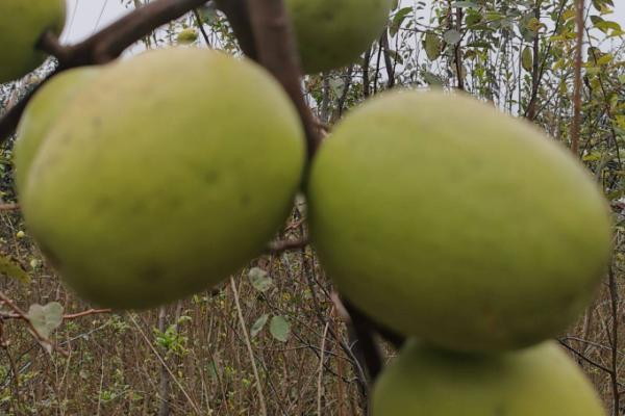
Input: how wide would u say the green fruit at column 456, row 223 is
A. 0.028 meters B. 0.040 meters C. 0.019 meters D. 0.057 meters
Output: D.
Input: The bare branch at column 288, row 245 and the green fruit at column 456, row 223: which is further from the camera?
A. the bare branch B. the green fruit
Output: A.
